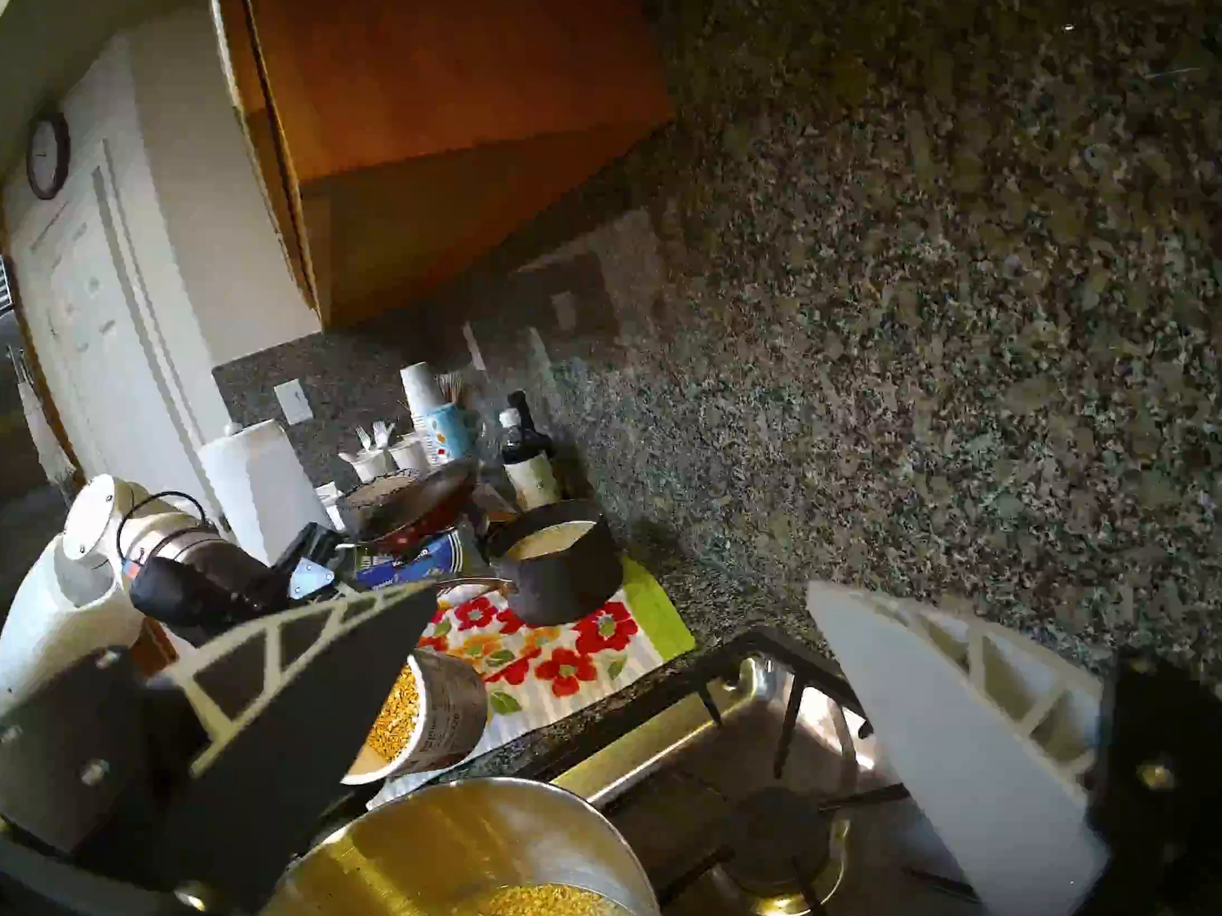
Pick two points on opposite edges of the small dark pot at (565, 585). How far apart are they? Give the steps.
Real span ≈ 12.6 cm
Edges: (513, 583), (613, 538)
Span in the image = √((613 - 513)² + (583 - 538)²) = 110 px
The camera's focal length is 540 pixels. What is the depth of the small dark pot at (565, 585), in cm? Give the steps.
Depth = focal length · real span / span in the image = 540 · 12.6 / 110 = 61.9 cm
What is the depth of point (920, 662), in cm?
7.3
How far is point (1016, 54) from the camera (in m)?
0.198
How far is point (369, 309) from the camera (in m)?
1.265
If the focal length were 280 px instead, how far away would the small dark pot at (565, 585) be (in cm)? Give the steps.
Depth = focal length · real span / span in the image = 280 · 12.6 / 110 = 32.1 cm
